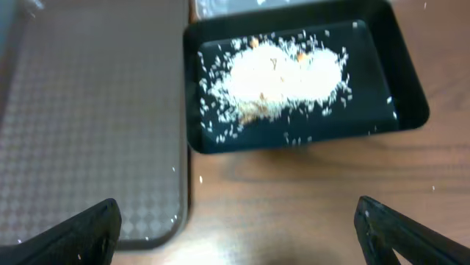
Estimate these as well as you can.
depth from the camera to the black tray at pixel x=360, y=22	33.4 cm
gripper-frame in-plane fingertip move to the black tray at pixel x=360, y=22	17.8 cm right and 7.2 cm up
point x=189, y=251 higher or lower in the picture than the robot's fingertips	lower
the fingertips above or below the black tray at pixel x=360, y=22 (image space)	below
